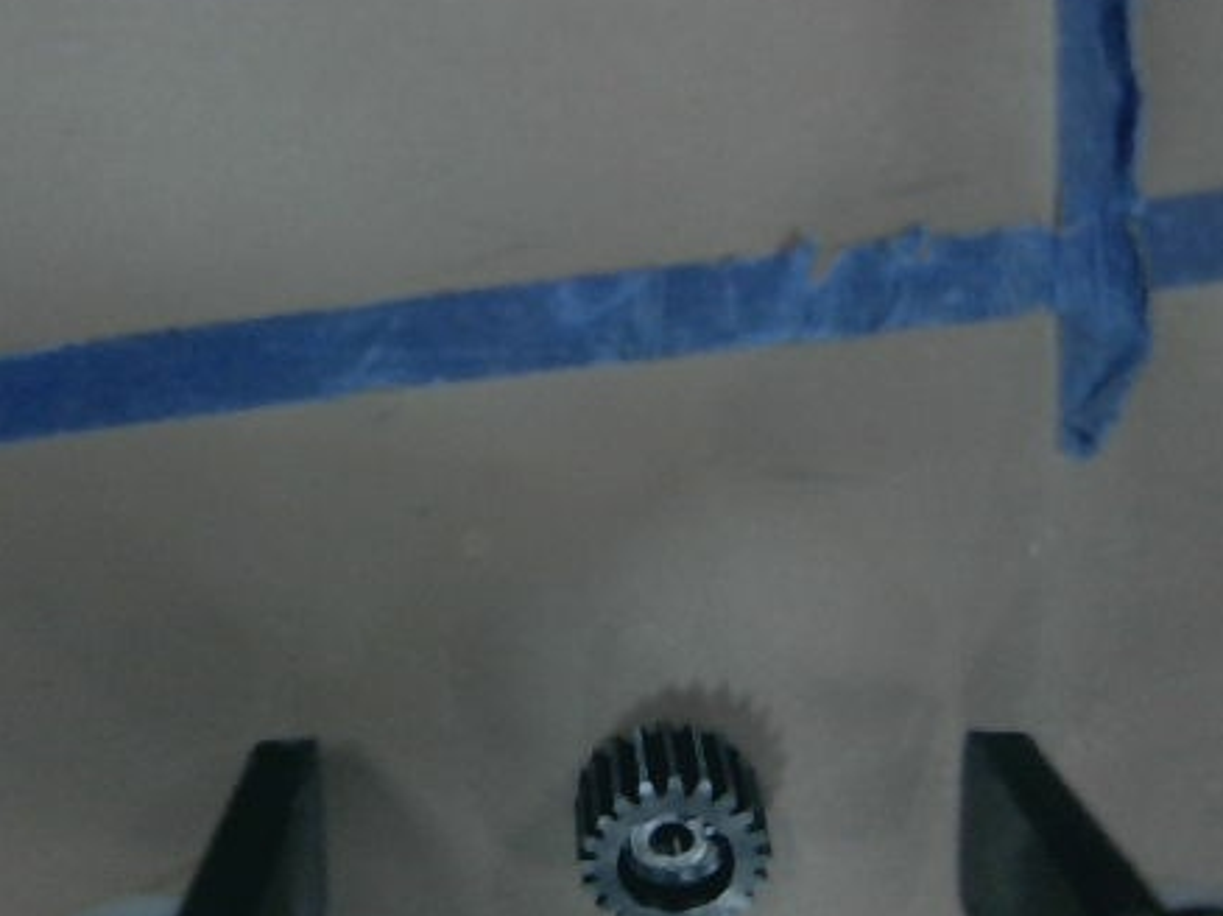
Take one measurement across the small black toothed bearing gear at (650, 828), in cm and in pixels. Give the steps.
Actual size ≈ 2.1 cm
Opposite edges: (580, 834), (764, 821)
Size in pixels = √((764 − 580)² + (834 − 821)²) = 184 px
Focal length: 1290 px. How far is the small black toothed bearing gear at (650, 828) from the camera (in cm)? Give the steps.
Depth = focal length × actual size ÷ size in pixels = 1290 × 2.1 ÷ 184 = 14.7 cm
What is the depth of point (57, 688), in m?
0.149
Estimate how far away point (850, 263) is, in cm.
13.5
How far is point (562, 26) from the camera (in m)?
0.128
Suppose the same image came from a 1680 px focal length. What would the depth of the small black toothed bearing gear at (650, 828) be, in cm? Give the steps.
Depth = focal length × actual size ÷ size in pixels = 1680 × 2.1 ÷ 184 = 19.2 cm
